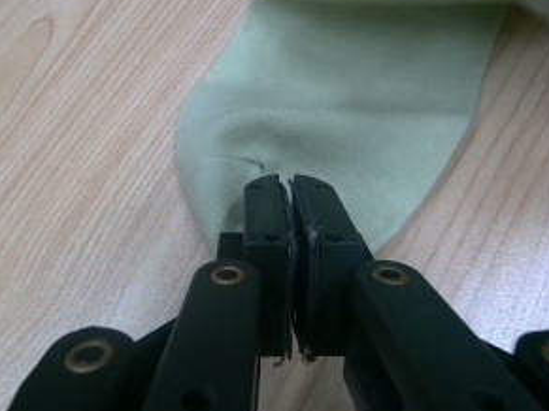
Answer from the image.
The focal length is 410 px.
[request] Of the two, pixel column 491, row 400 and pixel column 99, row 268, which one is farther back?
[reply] pixel column 99, row 268
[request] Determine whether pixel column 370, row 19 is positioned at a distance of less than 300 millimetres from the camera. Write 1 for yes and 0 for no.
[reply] 1
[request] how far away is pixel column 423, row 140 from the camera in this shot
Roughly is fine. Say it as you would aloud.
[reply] one hundred twenty-one millimetres
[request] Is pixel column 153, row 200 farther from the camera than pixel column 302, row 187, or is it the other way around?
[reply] pixel column 153, row 200
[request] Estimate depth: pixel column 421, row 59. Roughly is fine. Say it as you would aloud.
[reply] one hundred twenty-three millimetres
